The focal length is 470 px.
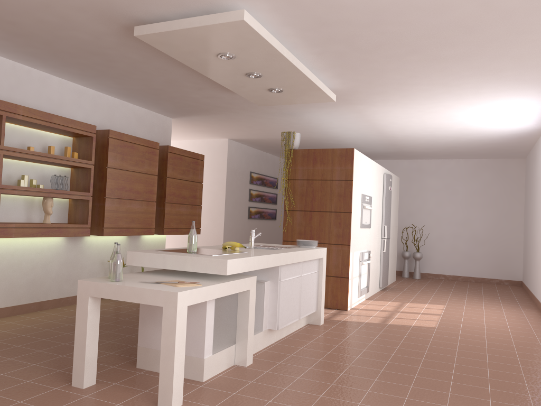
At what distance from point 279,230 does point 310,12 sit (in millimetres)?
7818

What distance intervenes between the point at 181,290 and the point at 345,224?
345 centimetres

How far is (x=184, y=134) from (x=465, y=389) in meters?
6.35

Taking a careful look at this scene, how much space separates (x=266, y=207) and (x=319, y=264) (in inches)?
208

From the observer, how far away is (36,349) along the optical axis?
3.56 m

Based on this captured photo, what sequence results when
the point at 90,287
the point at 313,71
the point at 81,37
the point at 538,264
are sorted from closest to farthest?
1. the point at 90,287
2. the point at 81,37
3. the point at 313,71
4. the point at 538,264

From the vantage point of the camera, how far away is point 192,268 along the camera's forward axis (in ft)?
10.2

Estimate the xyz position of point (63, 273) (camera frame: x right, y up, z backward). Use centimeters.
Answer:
(-230, -78, -519)

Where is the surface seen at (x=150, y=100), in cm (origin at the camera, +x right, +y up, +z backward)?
(-151, 129, -591)

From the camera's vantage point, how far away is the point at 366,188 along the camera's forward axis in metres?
6.49

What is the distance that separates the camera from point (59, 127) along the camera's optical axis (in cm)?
465

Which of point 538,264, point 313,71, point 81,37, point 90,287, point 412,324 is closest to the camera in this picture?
point 90,287

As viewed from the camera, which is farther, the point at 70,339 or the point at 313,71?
the point at 313,71

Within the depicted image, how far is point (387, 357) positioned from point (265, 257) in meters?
1.32

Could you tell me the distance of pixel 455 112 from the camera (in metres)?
5.82

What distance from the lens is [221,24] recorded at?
3.13 m

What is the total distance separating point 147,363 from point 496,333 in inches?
141

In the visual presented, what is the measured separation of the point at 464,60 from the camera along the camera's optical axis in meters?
3.99

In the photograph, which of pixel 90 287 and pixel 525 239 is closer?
pixel 90 287

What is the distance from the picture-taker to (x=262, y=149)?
9.58 m

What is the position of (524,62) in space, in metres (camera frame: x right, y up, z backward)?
(2.15, 1.19, -3.97)

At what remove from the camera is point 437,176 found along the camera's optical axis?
32.3 ft
